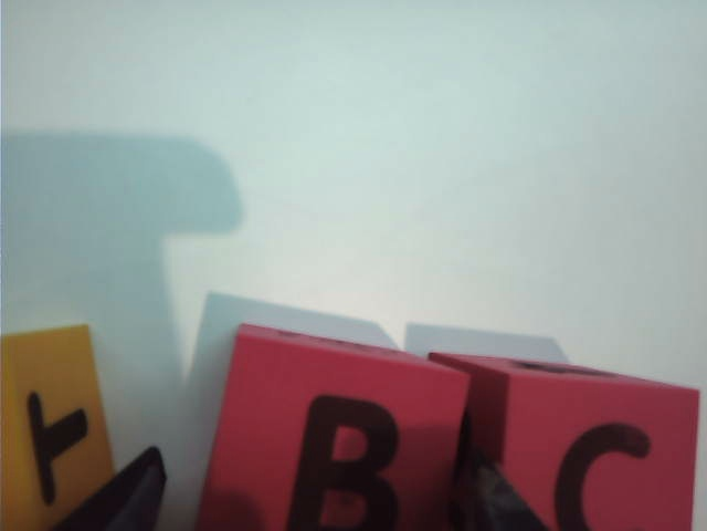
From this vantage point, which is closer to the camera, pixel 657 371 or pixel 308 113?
pixel 308 113

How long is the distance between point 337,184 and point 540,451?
0.093 meters

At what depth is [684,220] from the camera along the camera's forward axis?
18.3 cm

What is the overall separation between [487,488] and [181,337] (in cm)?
9.4

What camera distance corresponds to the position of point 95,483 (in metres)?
0.121

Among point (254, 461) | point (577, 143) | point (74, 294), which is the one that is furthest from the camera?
point (577, 143)

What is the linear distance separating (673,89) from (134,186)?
188 mm

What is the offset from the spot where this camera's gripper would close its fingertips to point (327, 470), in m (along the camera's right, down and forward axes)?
(0.002, 0.003, 0.005)

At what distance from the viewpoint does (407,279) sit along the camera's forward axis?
0.159 meters

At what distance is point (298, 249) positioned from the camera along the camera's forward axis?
0.500 feet

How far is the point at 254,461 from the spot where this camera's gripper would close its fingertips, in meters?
0.012

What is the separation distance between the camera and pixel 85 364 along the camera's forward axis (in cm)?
13.1

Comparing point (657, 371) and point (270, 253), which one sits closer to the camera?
point (270, 253)

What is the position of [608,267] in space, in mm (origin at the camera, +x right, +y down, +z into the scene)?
(85, 0, 175)

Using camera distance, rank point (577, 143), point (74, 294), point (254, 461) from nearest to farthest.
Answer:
point (254, 461)
point (74, 294)
point (577, 143)

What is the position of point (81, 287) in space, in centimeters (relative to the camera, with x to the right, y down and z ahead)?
(-7.8, 0.6, 13.9)

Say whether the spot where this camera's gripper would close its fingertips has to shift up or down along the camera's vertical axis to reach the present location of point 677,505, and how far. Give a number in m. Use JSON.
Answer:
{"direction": "down", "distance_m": 0.018}

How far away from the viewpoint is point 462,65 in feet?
0.548

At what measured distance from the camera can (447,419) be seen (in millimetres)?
106

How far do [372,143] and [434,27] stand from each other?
0.045 meters

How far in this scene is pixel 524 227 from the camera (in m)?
0.169

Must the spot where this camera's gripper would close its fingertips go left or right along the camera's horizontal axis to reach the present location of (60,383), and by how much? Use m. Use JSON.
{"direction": "left", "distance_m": 0.058}

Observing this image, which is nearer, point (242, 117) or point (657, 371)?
point (242, 117)

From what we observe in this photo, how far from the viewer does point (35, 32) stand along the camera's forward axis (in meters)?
0.140

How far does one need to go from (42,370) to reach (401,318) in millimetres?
95

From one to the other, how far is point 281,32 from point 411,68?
4.2 cm

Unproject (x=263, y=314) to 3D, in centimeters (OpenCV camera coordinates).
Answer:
(-3.0, 1.4, 14.9)
